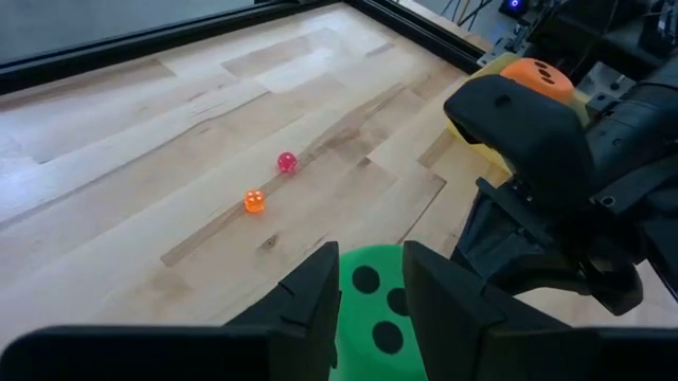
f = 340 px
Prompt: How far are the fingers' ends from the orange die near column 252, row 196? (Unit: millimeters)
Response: 207 mm.

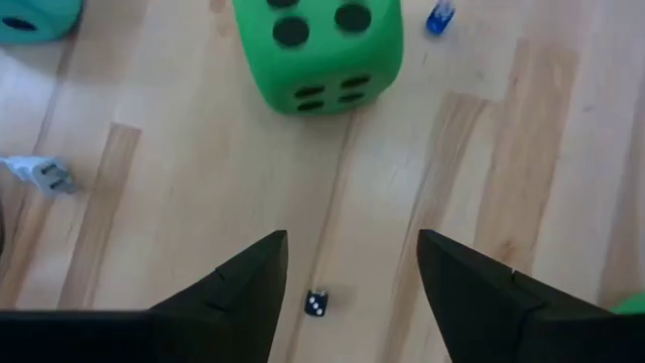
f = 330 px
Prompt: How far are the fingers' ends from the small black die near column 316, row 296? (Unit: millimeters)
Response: 118 mm.

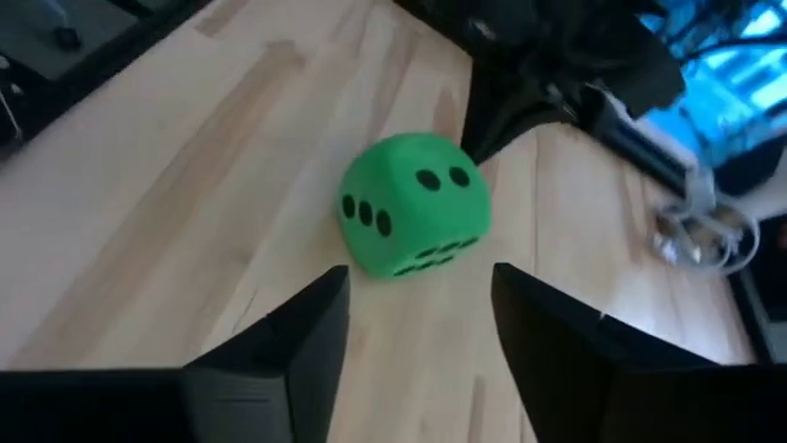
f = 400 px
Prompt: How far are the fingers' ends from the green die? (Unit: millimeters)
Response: 133 mm.

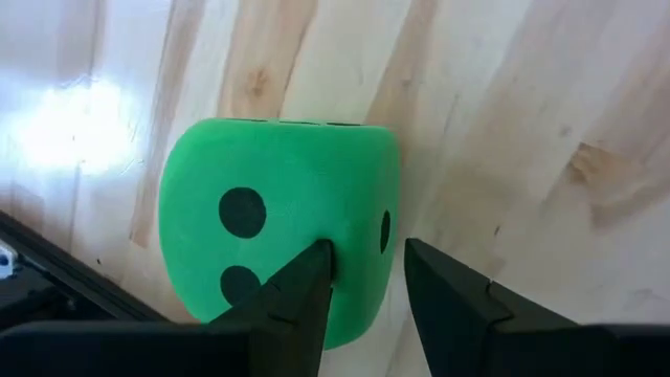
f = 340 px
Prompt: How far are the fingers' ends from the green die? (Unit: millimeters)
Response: 37 mm.

